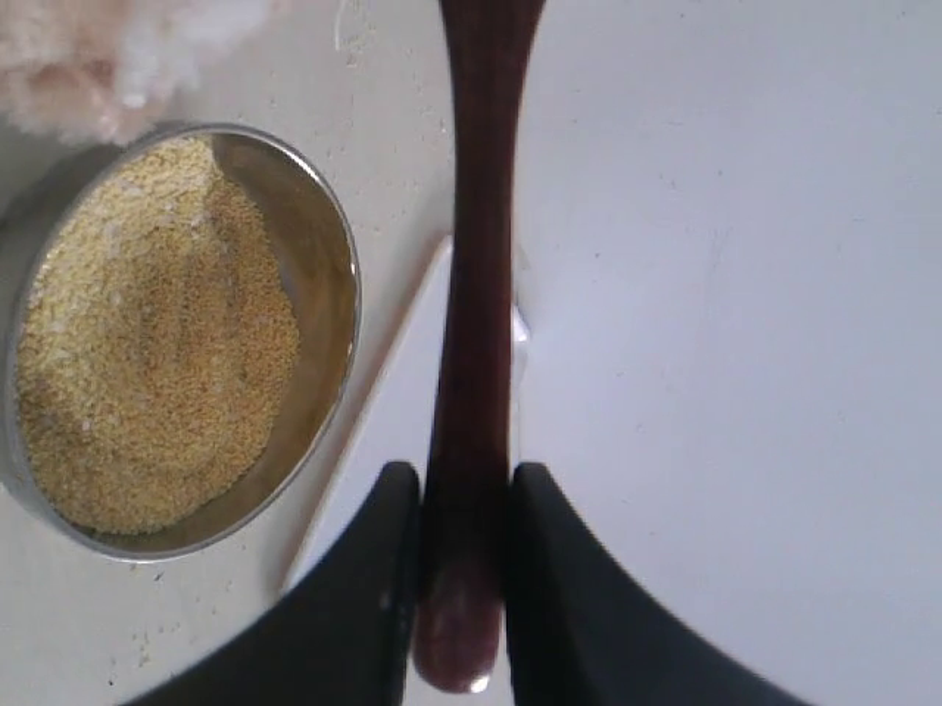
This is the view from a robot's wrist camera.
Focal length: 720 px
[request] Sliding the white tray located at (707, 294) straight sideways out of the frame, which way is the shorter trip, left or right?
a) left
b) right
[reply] b)
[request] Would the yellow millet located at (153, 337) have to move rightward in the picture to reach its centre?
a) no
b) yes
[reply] b)
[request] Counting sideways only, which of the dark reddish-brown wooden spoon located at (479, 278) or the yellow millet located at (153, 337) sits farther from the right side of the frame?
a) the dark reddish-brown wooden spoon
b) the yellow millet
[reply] b)
